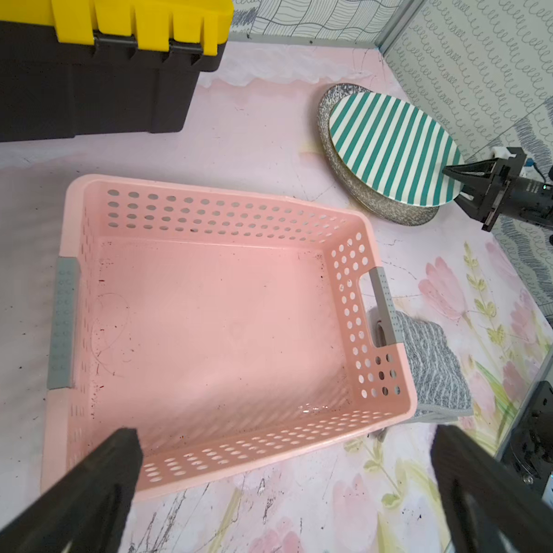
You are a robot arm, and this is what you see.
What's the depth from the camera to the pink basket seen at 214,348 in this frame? 31.3 cm from the camera.
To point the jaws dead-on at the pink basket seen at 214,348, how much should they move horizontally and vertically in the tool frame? The gripper should go 7.3 cm left and 12.0 cm down.
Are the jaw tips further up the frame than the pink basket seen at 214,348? No.
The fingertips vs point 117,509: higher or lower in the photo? In the photo, the fingertips appear higher than point 117,509.
